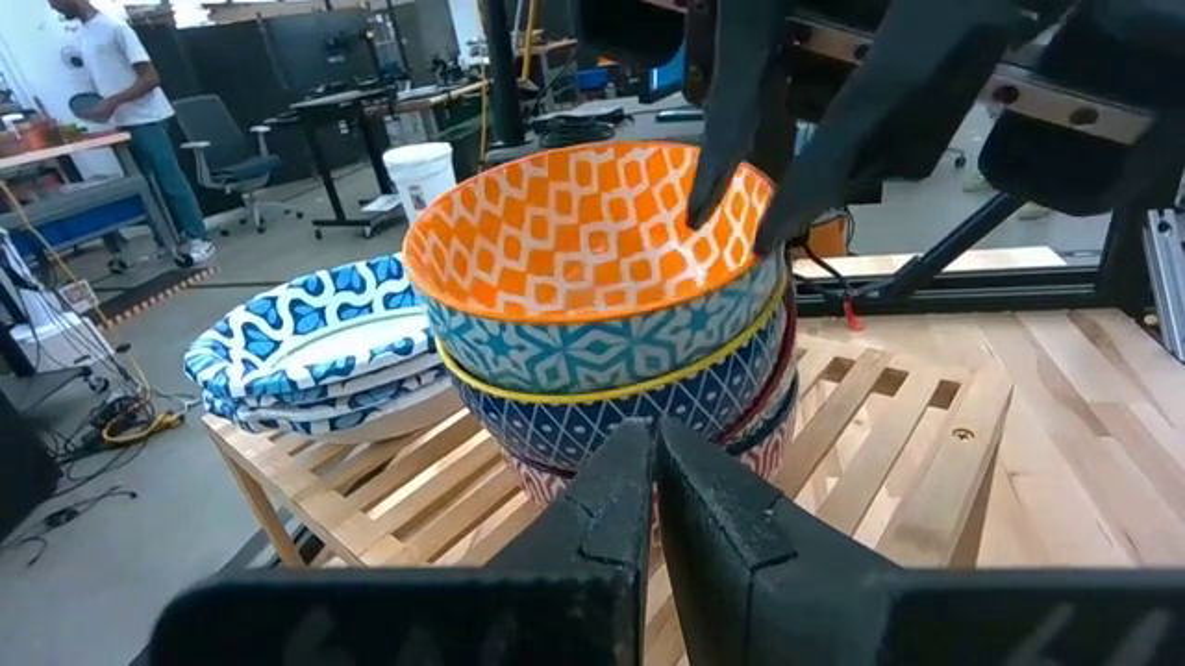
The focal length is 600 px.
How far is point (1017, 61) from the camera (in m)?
0.153
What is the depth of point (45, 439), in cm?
250.7
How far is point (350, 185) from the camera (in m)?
4.805
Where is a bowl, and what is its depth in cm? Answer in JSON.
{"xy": [545, 426], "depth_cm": 17.7}
